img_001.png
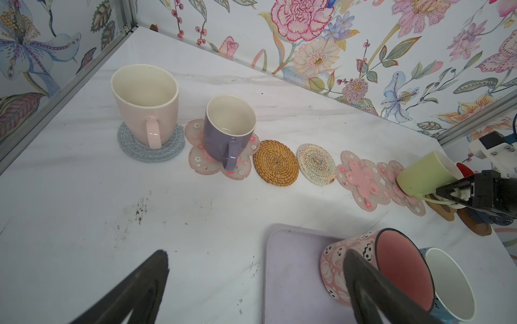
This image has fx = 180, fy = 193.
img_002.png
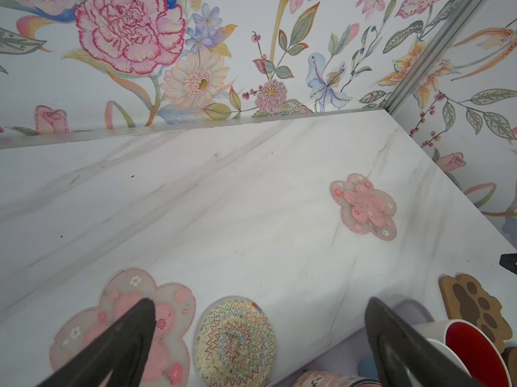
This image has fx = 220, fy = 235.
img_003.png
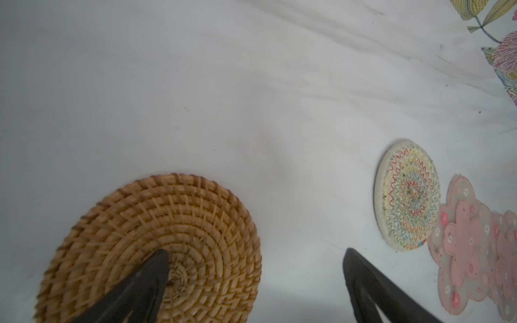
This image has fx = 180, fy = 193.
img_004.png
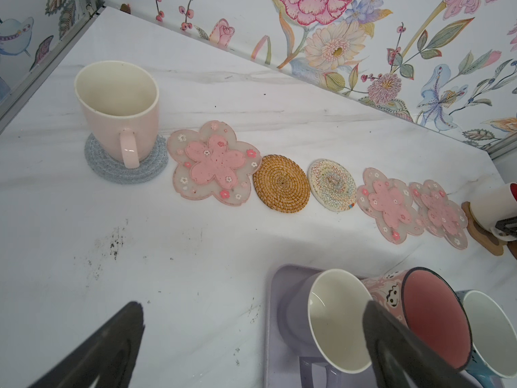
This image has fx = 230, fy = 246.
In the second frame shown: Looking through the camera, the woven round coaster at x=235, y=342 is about 28.9 centimetres away.
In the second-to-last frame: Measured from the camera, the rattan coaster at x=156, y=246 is 9.6 centimetres away.
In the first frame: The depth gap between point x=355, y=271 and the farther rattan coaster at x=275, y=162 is 30.6 centimetres.
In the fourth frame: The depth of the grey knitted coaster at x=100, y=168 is 30.0 centimetres.
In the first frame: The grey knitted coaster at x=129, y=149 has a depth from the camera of 30.3 centimetres.
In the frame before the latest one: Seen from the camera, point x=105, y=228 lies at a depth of 8.9 centimetres.
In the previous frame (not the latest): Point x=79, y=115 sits 9.0 centimetres from the camera.
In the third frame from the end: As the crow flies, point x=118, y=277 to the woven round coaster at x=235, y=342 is 17.7 centimetres.
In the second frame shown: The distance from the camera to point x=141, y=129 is 46.0 centimetres.
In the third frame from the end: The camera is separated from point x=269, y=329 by 30.6 centimetres.
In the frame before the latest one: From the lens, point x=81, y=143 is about 8.9 centimetres away.
